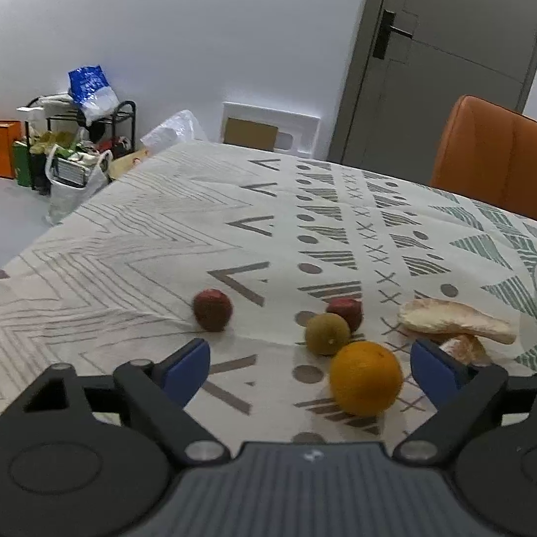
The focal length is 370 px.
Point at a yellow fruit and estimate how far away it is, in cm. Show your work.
Pixel: (328, 331)
Edge pixels: (305, 334), (350, 334)
Size in pixels = 350 - 305 = 45 px
True size ≈ 2.8 cm
Depth = focal length · true size / size in pixels = 370 · 2.8 / 45 = 23.0 cm
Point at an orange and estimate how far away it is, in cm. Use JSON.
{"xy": [365, 375], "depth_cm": 17.7}
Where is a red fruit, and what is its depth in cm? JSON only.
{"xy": [213, 309], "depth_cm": 21.4}
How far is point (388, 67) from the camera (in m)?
1.48
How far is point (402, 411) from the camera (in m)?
0.20
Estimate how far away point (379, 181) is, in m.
0.50
